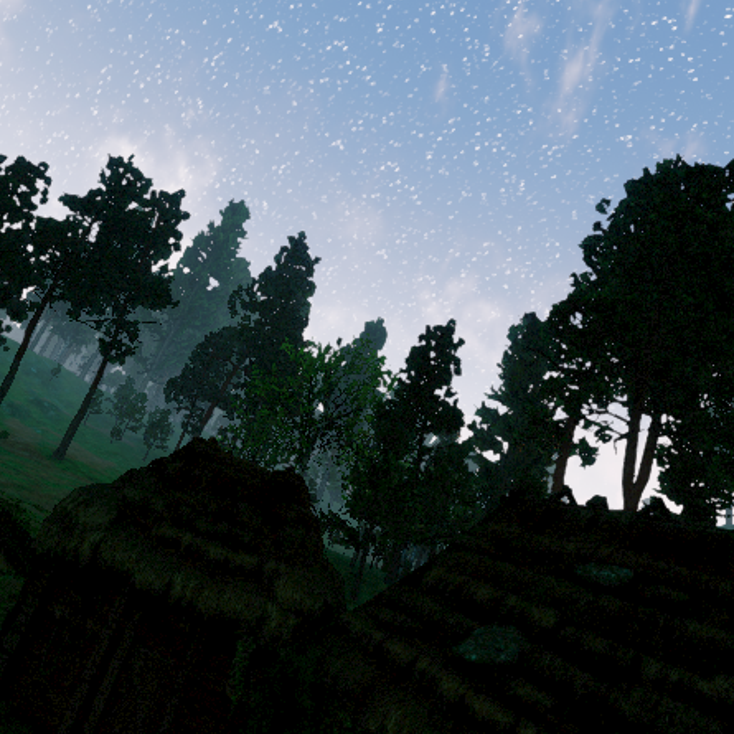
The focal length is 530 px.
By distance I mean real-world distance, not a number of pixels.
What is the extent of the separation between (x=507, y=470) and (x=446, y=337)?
28.9 meters

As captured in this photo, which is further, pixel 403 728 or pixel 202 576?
pixel 202 576

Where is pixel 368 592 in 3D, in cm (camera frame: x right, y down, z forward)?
(-11, 1814, 4359)

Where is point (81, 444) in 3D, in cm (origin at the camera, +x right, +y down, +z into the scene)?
(-4192, 1133, 7379)

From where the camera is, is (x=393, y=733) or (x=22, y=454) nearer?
(x=393, y=733)

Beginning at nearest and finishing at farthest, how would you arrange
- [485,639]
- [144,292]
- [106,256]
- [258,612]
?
[485,639] → [258,612] → [106,256] → [144,292]

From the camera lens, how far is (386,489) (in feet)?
136

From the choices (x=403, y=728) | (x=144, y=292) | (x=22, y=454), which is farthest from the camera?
(x=144, y=292)

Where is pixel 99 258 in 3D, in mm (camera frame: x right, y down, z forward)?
(-32459, -13181, 60334)

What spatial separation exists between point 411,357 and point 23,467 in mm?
36496

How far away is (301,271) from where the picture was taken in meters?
77.6

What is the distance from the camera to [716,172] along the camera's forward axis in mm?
39687

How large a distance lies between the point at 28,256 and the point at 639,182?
203ft

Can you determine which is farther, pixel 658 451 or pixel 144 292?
pixel 144 292

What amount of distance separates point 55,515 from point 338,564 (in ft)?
134

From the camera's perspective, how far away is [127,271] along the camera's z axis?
60.2 meters

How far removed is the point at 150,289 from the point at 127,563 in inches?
2142

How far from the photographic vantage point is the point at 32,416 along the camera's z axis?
75.3 meters

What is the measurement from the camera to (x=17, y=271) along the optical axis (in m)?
55.9

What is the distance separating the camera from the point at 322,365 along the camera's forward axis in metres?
56.1

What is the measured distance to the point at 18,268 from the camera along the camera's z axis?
51055mm

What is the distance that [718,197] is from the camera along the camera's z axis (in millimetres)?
37683

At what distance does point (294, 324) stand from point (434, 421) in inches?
1346
